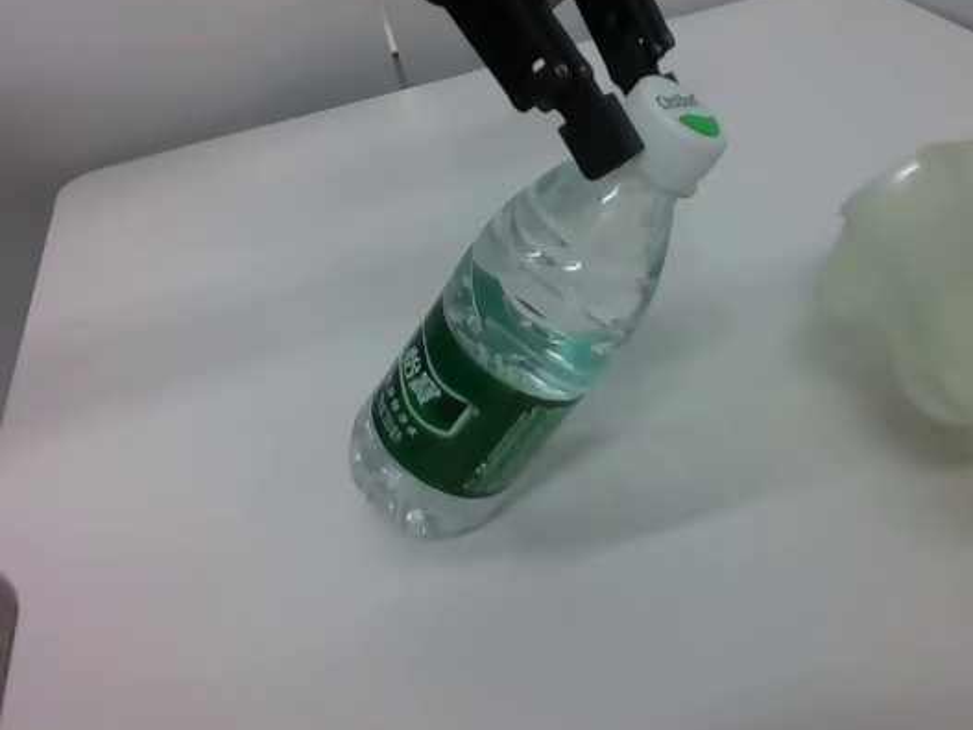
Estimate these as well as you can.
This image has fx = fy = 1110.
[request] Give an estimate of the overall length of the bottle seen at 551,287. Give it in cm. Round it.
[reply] 18 centimeters
